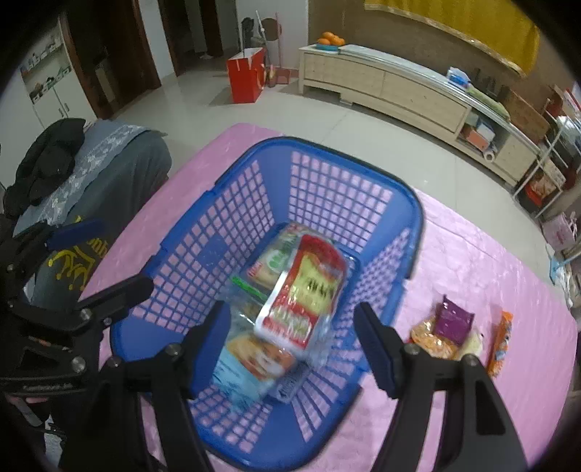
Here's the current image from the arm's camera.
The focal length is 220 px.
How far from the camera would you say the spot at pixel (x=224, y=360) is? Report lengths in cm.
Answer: It's 16.4 cm away.
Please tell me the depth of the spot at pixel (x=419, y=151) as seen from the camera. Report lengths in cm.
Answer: It's roughly 104.3 cm from the lens.
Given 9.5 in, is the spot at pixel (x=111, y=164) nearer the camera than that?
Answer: No
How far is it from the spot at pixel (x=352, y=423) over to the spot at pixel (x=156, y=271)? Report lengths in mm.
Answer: Estimated: 258 mm.
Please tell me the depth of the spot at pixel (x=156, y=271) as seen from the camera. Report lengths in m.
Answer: About 0.153 m.
